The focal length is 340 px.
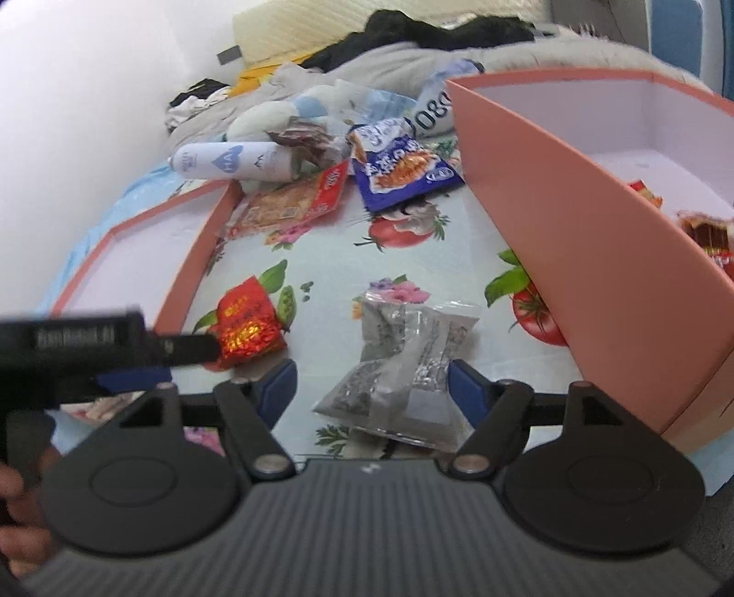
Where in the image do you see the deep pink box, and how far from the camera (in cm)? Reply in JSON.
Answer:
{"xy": [573, 220], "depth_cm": 14.4}

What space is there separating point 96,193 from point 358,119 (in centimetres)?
136.9

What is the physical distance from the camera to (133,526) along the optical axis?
33mm

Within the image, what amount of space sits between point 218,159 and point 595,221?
0.48 meters

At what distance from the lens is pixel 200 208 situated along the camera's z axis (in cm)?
51.4

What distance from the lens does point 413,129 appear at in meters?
0.45

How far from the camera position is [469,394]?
0.344 ft

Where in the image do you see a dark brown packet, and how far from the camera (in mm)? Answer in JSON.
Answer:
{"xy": [302, 137], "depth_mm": 415}

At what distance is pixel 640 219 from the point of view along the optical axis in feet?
0.29

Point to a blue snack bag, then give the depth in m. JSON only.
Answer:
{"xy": [399, 169], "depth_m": 0.386}

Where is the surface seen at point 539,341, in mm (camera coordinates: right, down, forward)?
(106, 37, 195)

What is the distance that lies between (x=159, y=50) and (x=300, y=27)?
915 mm

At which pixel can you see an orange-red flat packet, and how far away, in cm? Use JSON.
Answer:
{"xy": [293, 202], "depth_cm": 41.4}

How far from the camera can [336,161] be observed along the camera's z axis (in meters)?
0.43

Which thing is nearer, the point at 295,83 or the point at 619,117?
the point at 619,117

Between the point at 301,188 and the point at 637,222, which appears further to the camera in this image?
the point at 301,188

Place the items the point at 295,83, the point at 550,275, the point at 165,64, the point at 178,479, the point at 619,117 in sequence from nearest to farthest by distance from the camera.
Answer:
the point at 178,479
the point at 550,275
the point at 619,117
the point at 295,83
the point at 165,64

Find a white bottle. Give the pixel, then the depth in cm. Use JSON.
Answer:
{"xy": [229, 160], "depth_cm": 44.1}

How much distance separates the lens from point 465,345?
8.30 inches

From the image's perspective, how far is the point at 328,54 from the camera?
97.8cm

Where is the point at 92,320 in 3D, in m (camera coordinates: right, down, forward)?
(-0.112, 0.015, 0.102)

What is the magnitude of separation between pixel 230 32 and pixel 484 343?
7.703 feet
